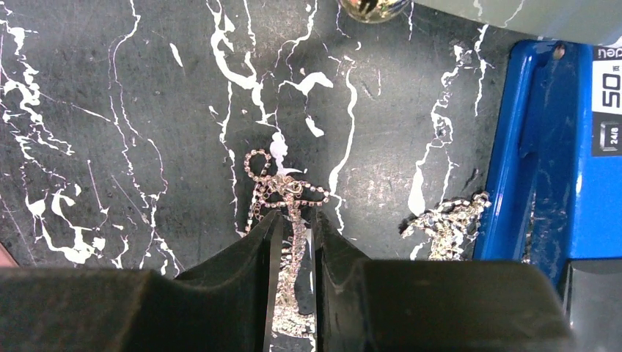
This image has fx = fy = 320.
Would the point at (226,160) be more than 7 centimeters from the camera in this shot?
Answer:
yes
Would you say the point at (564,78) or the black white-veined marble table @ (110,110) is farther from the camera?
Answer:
black white-veined marble table @ (110,110)
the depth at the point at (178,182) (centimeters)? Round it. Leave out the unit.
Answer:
16
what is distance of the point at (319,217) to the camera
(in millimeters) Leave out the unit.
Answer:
139
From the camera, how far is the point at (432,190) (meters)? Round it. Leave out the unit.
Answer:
0.16
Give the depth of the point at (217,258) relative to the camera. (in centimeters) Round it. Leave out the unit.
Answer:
9
